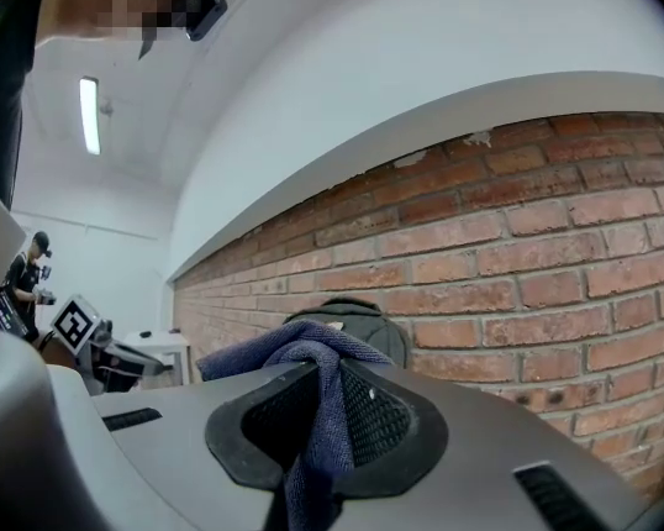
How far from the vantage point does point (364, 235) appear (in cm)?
41.8

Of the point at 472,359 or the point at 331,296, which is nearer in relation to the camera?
the point at 472,359

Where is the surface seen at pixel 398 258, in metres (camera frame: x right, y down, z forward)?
(0.132, -0.014, 0.360)

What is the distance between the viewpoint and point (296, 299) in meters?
0.531

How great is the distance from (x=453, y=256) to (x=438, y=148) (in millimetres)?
230

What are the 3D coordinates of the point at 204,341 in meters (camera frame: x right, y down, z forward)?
(-0.880, 0.522, 1.080)

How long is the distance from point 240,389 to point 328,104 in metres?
0.488

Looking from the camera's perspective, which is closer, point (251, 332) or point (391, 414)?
point (391, 414)

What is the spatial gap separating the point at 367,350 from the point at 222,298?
3.353ft

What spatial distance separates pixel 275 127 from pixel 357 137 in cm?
33.7

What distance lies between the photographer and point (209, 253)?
3.311 feet

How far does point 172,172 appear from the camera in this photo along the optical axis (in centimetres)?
234.8

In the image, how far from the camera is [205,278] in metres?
1.198

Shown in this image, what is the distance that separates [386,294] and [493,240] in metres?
0.217

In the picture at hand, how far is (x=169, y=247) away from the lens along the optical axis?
2482 mm

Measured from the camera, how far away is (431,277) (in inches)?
12.38

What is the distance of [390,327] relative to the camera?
263mm

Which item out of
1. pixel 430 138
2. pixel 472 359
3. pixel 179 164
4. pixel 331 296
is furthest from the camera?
pixel 179 164

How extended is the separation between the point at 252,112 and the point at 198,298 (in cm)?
134.3

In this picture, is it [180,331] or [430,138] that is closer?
[430,138]

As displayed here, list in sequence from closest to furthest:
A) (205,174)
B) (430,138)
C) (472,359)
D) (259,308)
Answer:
(472,359) < (430,138) < (259,308) < (205,174)

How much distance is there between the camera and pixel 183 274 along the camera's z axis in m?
1.938

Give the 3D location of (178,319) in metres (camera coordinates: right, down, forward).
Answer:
(-1.984, 0.689, 1.947)
